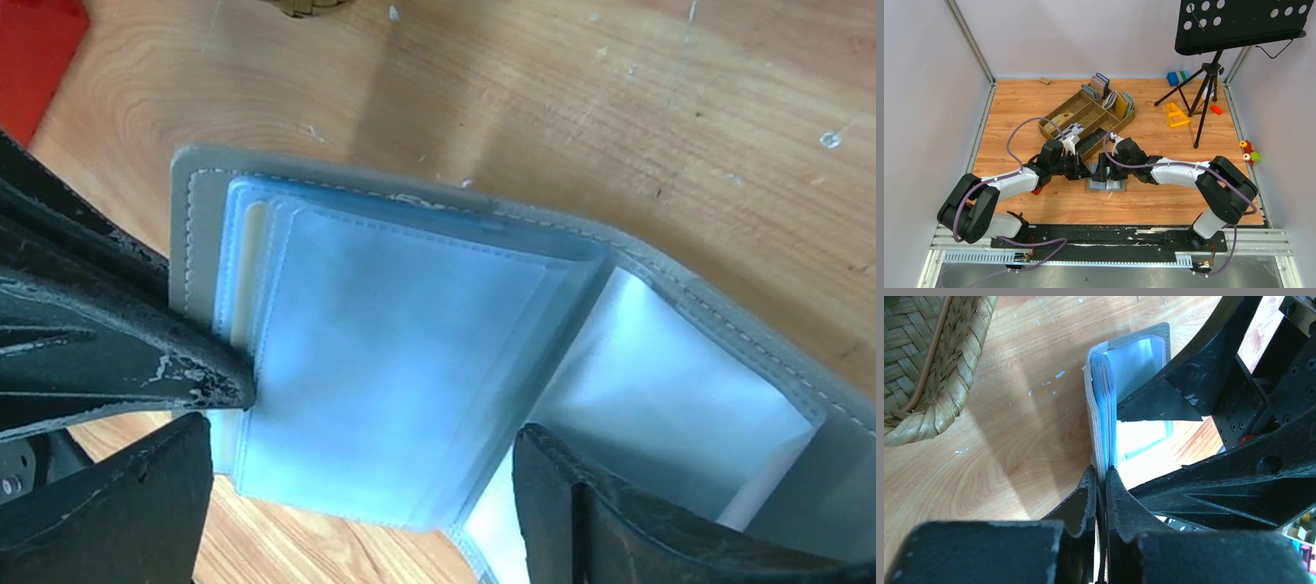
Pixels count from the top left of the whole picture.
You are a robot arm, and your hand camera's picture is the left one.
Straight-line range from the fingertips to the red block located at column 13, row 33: 199 millimetres.
